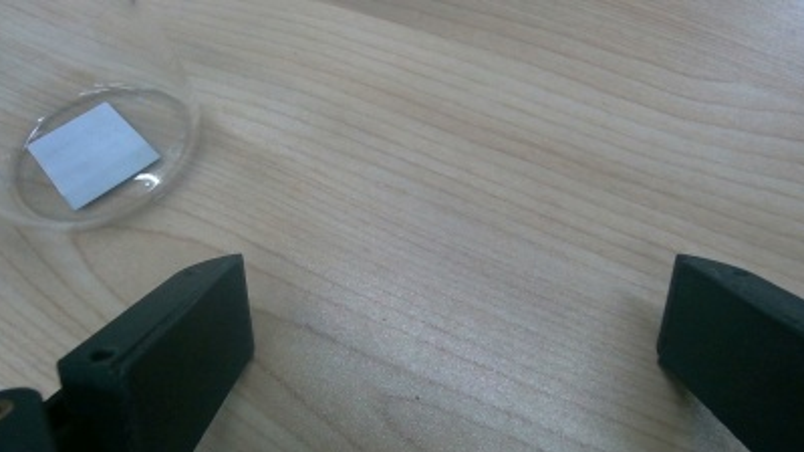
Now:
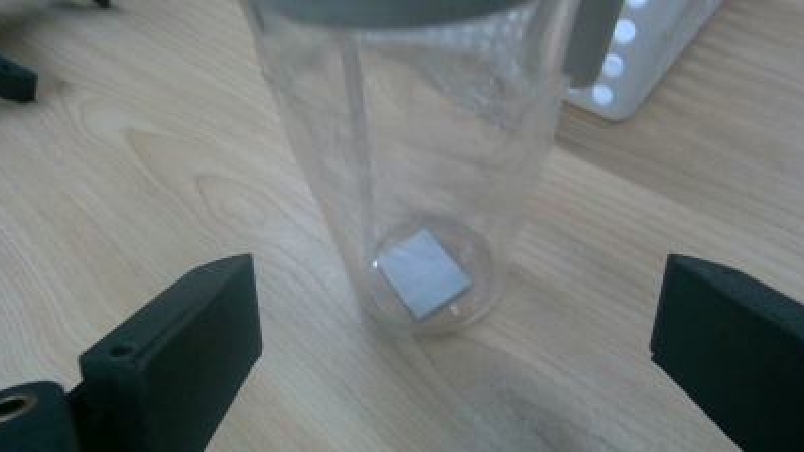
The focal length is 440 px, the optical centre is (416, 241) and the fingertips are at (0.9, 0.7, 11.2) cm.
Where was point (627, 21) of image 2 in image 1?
out of view
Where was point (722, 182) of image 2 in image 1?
[495, 11]
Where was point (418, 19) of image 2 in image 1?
out of view
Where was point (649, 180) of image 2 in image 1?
[410, 17]
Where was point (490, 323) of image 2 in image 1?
[179, 206]
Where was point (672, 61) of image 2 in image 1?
out of view
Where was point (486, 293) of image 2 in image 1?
[179, 168]
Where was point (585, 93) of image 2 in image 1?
out of view
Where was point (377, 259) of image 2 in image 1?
[30, 143]
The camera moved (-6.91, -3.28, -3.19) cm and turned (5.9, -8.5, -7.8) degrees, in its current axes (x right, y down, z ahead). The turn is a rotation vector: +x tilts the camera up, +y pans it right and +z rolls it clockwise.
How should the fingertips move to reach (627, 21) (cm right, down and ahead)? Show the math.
Match in image 1: out of view, so can't triangulate
Estimated depth: about 16.3 cm
Right of the camera: about 7.9 cm
Down from the camera: about -8.3 cm
From the fingertips = (right, down, depth) - fingertips = (7.9, -8.3, 16.3) - (0.9, 0.7, 11.2) = (7.0, -9.0, 5.1) cm
Between the fingers? no
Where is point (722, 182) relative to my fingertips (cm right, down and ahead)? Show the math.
Match in image 1: (495, 11)
Lens distortion: small
Corrected for the turn = (495, 11) rotated by (-5.9, 8.5, 7.8) degrees = (587, 74)
Disparity in x = 587 - 722 = -135 px
Pixels from centre = 587 - 416 = 171 px
Depth = (focal length * move right - pixels from centre * move ahead) / disparity = (440 * (-6.91) - 171 * (-3.19)) / (-135) = (-3040.4 - (-545.49)) / (-135) = -2494.91 / (-135) = 18.5 cm
Right of the camera = (x - centre x) * depth / focal length = (722 - 416) * 18.5 / 440 = 12.9 cm
Down from the camera = (y - centre y) * depth / focal length = (182 - 241) * 18.5 / 440 = -2.5 cm
From the fingertips = (right, down, depth) - fingertips = (12.9, -2.5, 18.5) - (0.9, 0.7, 11.2) = (12.0, -3.2, 7.3) cm
Between the fingers? no
